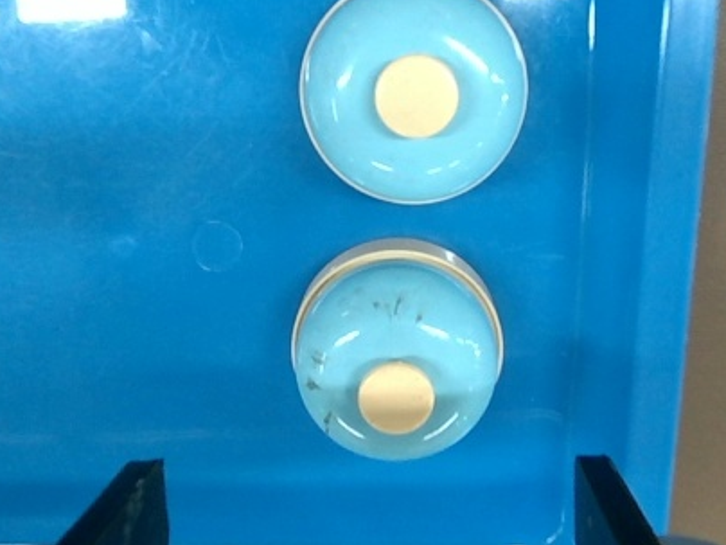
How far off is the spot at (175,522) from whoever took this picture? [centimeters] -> Approx. 25.0 cm.
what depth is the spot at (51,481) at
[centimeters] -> Approx. 24.8 cm.
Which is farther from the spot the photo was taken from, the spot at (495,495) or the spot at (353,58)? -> The spot at (495,495).
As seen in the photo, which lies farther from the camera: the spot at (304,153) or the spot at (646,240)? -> The spot at (304,153).
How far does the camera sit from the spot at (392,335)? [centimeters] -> Approx. 18.3 cm.
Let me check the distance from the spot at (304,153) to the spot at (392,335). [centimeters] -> Approx. 6.3 cm.
